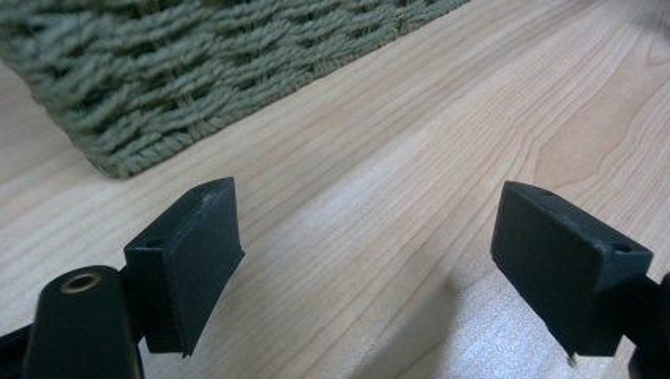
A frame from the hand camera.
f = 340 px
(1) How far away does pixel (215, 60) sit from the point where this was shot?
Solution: 11.2 centimeters
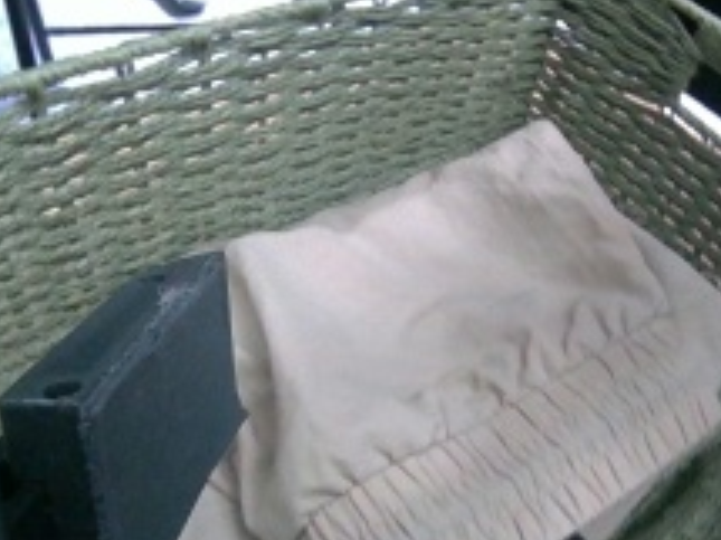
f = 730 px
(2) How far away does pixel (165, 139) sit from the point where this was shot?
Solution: 27.6 centimeters
